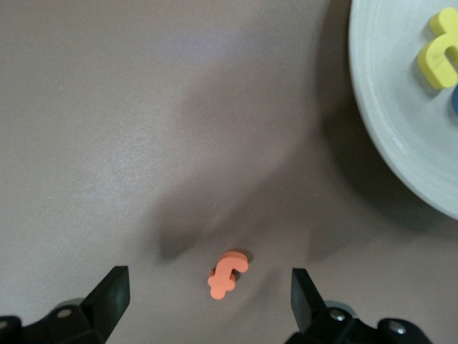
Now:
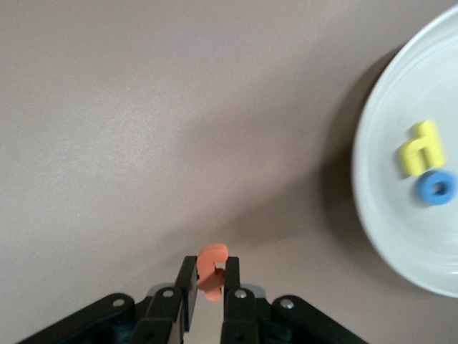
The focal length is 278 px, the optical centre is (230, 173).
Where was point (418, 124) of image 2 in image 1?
[435, 17]
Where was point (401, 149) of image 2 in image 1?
[419, 58]
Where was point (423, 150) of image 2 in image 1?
[450, 51]
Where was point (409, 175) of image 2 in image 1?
[440, 89]
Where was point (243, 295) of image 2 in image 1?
on the gripper
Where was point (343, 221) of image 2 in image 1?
[368, 174]
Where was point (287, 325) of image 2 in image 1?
on the gripper
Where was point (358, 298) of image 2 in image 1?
[415, 264]
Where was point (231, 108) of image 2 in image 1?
[186, 77]
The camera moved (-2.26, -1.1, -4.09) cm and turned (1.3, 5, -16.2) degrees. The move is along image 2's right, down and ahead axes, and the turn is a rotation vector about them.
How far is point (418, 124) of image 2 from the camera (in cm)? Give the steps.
Same point in image 1: (435, 17)
Lens distortion: small
Without the rotation = (435, 17) rotated by (-1.3, -5, 16.2) degrees = (429, 90)
Parallax in y = 90 - 124 = -34 px
Pixels from centre = 90 - 173 = -83 px
Depth = (focal length × move down - pixels from centre × move ahead) / parallax = (278 × (-1.1) - (-83) × (-4.09)) / (-34) = (-305.8 - 339.47) / (-34) = -645.27 / (-34) = 19.0 cm
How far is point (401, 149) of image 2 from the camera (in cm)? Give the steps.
Same point in image 1: (419, 58)
Lens distortion: small
Without the rotation = (419, 58) rotated by (-1.3, -5, 16.2) degrees = (406, 122)
Parallax in y = 122 - 149 = -27 px
Pixels from centre = 122 - 173 = -51 px
Depth = (focal length × move down - pixels from centre × move ahead) / parallax = (278 × (-1.1) - (-51) × (-4.09)) / (-27) = (-305.8 - 208.59) / (-27) = -514.39 / (-27) = 19.1 cm
